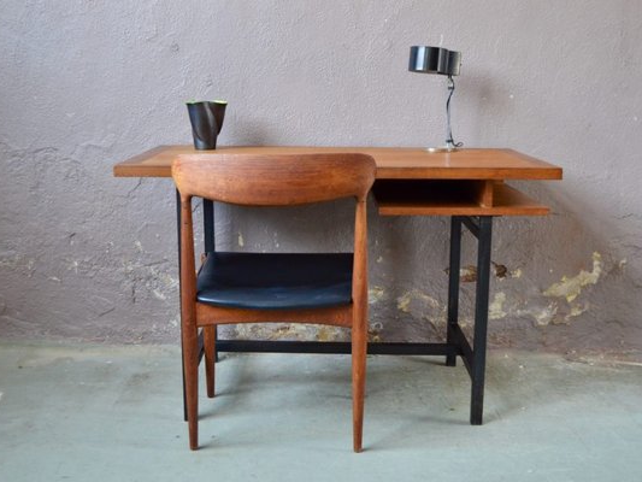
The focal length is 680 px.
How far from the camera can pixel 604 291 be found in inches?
105

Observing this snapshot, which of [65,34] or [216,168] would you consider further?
[65,34]

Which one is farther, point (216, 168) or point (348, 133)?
point (348, 133)

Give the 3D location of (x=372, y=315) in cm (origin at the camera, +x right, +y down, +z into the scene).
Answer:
(20, 29, 269)

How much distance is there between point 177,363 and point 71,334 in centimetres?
49

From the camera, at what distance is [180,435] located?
204cm

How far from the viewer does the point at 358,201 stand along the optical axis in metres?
1.77

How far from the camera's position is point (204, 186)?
170 centimetres

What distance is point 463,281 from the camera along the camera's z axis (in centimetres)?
267

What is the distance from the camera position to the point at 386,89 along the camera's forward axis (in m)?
2.51

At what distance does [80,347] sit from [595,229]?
2056 millimetres

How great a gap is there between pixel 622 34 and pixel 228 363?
1.88 metres

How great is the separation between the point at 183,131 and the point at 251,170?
100cm

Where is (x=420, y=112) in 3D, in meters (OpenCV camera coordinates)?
(0.37, -0.47, 2.53)

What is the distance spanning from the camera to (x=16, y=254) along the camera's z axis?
2676 mm

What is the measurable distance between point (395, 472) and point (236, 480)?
1.40 ft

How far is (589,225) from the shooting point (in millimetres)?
2613

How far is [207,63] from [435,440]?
60.1 inches

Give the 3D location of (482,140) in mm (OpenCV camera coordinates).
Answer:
(598, -373, 2544)

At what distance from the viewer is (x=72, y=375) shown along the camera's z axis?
2453mm

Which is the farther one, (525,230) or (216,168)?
(525,230)
